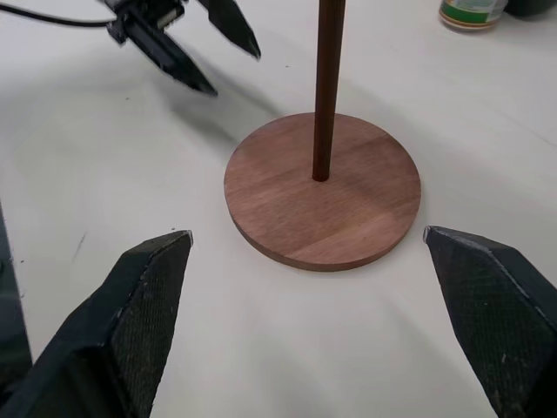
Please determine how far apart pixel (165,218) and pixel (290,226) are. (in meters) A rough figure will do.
Estimated: 0.09 m.
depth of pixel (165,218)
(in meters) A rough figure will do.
Somewhere near 0.24 m.
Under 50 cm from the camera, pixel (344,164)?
Yes
